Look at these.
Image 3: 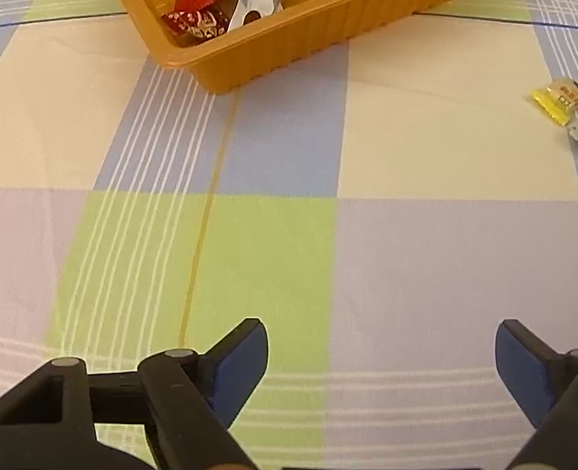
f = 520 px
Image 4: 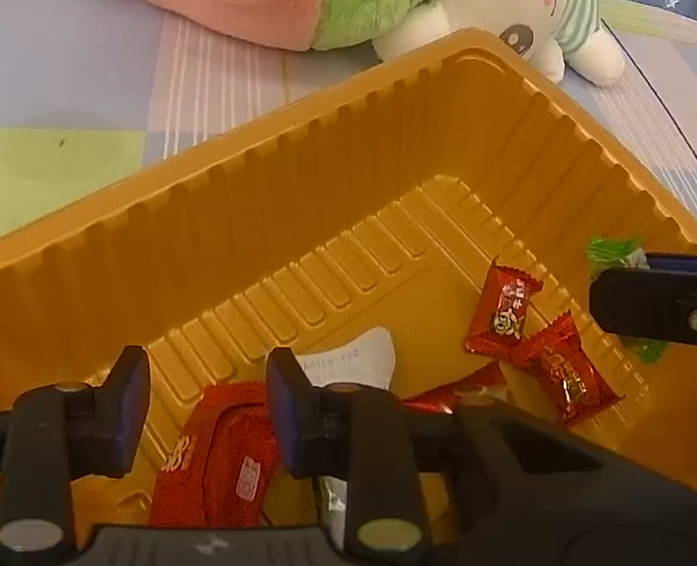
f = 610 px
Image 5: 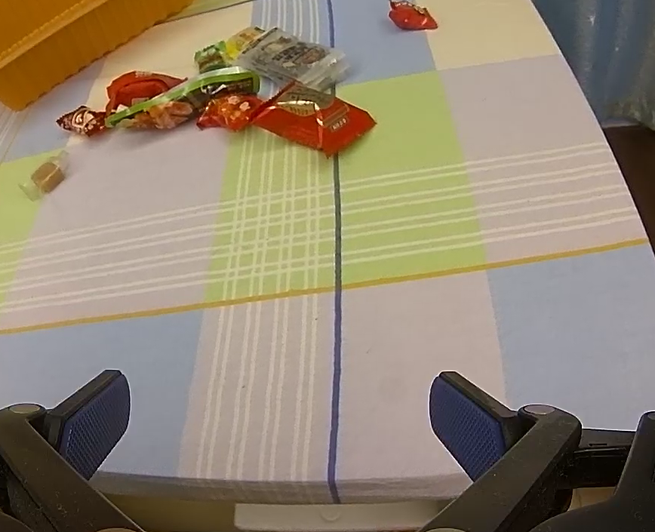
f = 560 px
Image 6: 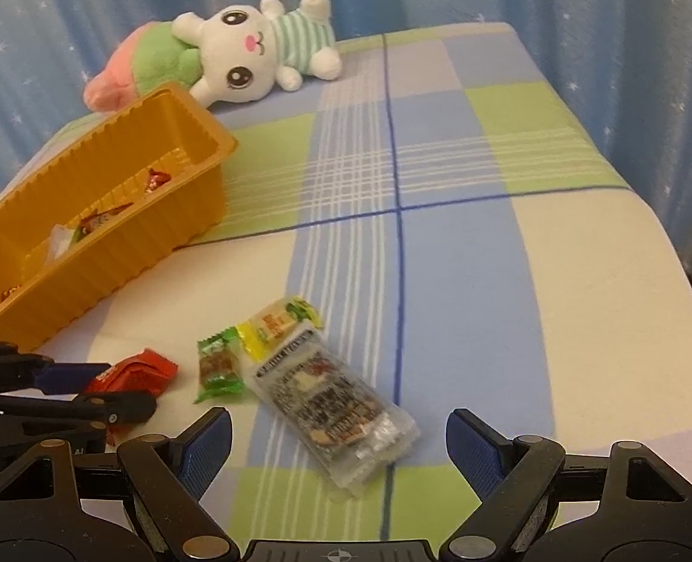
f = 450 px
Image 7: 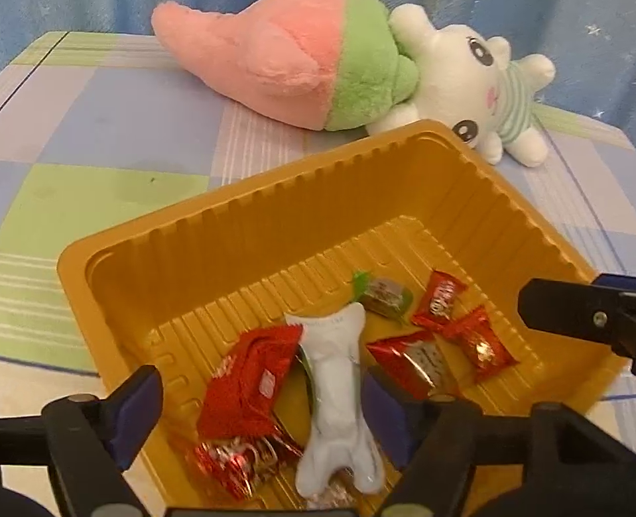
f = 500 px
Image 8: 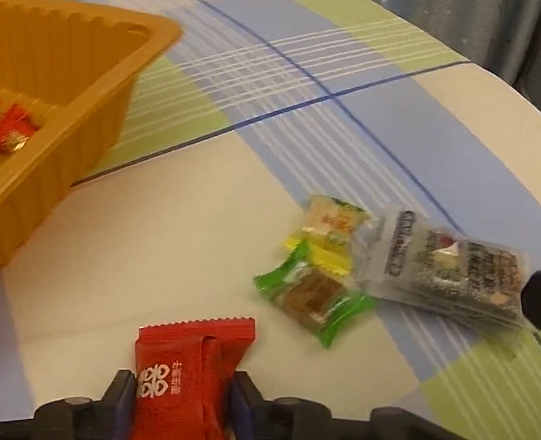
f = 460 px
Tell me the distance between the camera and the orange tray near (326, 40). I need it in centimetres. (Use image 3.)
33.6

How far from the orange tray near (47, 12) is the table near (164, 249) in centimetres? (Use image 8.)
15.8

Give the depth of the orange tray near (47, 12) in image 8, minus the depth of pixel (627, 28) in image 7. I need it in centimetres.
-30.4

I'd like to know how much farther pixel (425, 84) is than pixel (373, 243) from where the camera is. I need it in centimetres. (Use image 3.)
5.7

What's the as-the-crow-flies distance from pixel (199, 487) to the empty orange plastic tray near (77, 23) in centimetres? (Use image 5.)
41.4

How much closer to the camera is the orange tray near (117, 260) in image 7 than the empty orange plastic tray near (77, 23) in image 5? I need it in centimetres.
20.3

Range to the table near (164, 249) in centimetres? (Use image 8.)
20.8

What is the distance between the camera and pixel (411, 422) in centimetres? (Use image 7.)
10.5

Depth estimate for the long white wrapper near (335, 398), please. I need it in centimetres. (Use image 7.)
24.6

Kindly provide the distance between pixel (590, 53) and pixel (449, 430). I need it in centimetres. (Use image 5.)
112.7

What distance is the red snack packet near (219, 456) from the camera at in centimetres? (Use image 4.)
18.6

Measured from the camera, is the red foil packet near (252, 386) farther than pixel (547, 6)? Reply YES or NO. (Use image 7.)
NO.

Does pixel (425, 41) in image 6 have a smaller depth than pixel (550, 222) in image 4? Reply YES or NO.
NO.

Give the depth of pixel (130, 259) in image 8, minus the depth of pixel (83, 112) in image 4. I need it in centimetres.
-9.5

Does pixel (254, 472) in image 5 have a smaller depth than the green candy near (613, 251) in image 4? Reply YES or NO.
NO.

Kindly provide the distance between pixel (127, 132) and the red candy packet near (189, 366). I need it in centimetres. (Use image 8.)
16.3

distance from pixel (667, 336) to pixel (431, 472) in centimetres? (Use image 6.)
14.3

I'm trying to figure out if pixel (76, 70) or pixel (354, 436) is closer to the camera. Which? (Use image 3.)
pixel (354, 436)

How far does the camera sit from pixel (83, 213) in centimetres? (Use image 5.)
36.4

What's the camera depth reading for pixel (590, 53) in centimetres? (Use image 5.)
100.8

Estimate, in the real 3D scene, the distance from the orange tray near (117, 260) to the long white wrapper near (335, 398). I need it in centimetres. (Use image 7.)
13.2

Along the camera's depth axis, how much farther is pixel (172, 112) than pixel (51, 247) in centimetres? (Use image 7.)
12.5

